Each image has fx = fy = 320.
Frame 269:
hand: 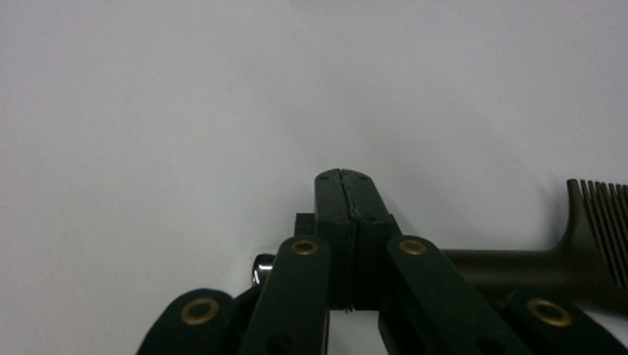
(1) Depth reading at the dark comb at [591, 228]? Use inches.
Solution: 4.0 inches
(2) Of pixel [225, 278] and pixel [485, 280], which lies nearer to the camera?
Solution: pixel [485, 280]
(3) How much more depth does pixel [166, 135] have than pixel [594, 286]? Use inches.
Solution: 1.5 inches
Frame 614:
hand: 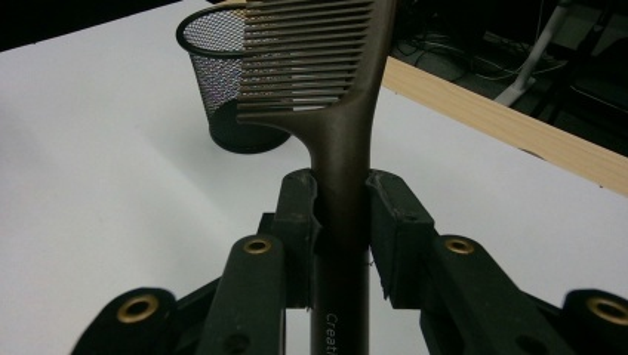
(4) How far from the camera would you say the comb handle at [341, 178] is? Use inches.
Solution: 3.2 inches
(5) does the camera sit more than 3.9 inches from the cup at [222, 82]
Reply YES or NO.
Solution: YES
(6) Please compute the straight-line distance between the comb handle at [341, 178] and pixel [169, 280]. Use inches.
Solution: 7.0 inches
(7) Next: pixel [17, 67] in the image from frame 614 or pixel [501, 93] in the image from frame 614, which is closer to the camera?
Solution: pixel [17, 67] in the image from frame 614
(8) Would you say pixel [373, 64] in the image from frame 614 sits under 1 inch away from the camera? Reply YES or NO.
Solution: NO
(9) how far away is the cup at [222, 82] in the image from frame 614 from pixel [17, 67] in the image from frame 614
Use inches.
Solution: 13.0 inches
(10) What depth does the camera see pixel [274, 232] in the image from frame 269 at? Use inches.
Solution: 4.7 inches
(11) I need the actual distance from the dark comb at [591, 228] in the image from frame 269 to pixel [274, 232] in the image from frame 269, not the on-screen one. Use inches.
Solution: 4.1 inches
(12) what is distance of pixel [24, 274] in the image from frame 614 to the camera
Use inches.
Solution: 8.4 inches
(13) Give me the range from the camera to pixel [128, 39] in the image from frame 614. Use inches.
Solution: 17.2 inches
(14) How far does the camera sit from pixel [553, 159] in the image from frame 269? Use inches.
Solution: 5.1 inches
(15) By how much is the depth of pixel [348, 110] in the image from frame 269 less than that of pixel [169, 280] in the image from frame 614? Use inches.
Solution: 3.1 inches
